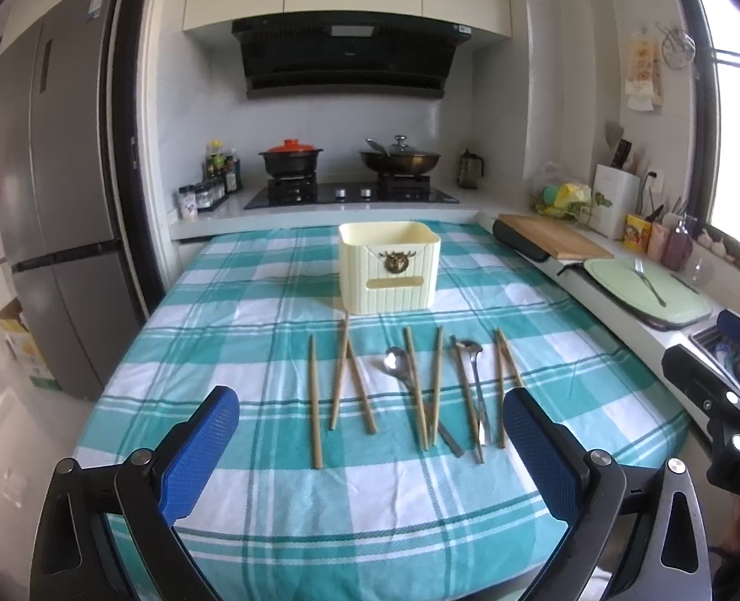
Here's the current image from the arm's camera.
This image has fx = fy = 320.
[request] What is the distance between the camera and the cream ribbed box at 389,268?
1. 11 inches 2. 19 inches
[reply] 2
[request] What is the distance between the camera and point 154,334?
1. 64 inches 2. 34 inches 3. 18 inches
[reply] 3
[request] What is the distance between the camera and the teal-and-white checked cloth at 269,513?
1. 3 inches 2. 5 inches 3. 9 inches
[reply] 3
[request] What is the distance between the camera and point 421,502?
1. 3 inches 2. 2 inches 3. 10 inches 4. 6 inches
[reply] 3
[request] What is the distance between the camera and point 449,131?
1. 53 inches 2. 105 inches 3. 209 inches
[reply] 1
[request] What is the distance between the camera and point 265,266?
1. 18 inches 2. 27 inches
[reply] 2
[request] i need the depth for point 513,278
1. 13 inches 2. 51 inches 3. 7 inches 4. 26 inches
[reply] 4
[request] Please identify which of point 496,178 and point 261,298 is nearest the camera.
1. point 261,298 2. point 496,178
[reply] 1
